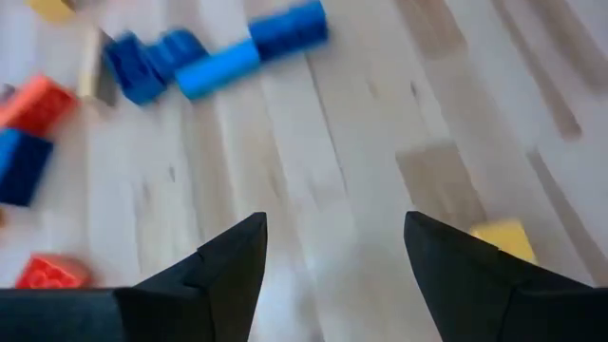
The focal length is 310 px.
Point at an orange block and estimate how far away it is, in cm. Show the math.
Position in the image: (43, 101)
Edge pixels: (15, 128), (60, 86)
Span in the image = √((60 − 15)² + (128 − 86)²) = 62 px
Actual span ≈ 5.3 cm
Depth = focal length × actual span / span in the image = 310 × 5.3 / 62 = 26.5 cm
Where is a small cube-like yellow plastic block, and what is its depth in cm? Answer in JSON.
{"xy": [501, 233], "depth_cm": 19.3}
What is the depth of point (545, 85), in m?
0.237
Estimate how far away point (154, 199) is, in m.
0.260
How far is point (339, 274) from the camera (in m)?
0.221
